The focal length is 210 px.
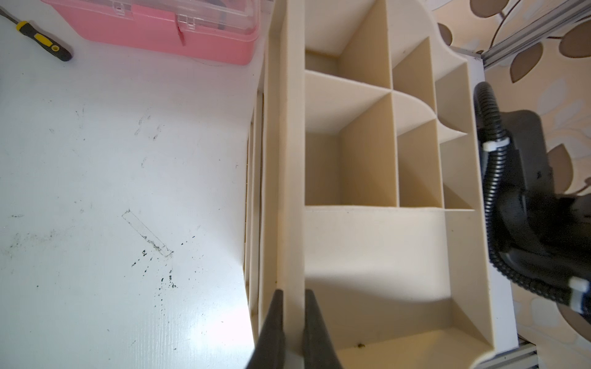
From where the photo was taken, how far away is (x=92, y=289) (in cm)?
27.8

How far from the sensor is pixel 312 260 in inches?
6.31

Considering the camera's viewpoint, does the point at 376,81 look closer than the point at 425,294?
Yes

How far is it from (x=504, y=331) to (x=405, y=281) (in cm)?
58.5

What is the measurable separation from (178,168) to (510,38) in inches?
34.35

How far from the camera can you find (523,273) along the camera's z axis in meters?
0.17

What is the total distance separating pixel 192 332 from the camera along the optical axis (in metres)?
0.31

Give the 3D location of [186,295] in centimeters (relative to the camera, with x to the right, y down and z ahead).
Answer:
(-16.2, 15.7, 30.9)

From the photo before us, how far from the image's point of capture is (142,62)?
0.33 meters

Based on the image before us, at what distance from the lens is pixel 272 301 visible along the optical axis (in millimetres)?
84

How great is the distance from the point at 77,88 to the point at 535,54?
996 mm

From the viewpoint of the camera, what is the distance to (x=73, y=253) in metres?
0.28

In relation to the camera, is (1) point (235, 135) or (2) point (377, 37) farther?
(1) point (235, 135)

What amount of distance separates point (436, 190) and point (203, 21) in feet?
1.12

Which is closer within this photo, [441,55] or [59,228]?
[441,55]

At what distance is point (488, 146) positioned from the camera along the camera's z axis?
0.17m

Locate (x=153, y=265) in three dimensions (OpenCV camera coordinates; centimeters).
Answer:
(-20.6, 11.2, 30.1)
